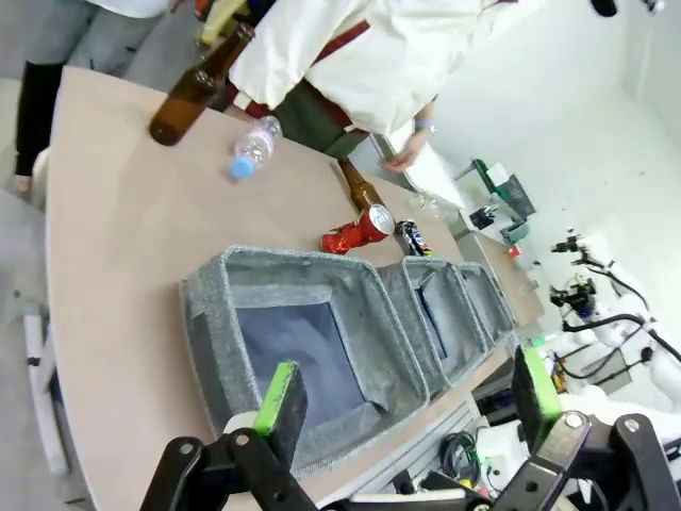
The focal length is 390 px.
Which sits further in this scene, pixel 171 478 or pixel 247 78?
pixel 247 78

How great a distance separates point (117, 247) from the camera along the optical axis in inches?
13.83

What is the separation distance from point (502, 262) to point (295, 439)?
2.369m

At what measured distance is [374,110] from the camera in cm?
78.5

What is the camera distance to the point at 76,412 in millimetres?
244

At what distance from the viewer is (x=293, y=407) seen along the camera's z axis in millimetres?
126

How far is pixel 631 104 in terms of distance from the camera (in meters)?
2.411

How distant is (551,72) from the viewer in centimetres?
217.3

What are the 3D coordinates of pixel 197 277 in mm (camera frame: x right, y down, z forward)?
(-141, 15, 362)

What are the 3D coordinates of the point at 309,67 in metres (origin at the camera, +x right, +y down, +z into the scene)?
(-0.062, -0.373, 0.678)

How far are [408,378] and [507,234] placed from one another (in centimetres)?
236.8

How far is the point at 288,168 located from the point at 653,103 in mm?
3289

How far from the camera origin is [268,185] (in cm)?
61.1

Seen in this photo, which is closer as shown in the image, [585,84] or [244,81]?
[244,81]

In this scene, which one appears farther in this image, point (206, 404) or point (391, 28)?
point (391, 28)

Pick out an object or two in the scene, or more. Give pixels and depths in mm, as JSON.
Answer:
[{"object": "black can", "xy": [413, 237], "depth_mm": 896}, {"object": "red can", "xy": [360, 229], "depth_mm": 586}]

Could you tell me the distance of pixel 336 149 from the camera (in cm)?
91.5

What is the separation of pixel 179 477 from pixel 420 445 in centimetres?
84.7
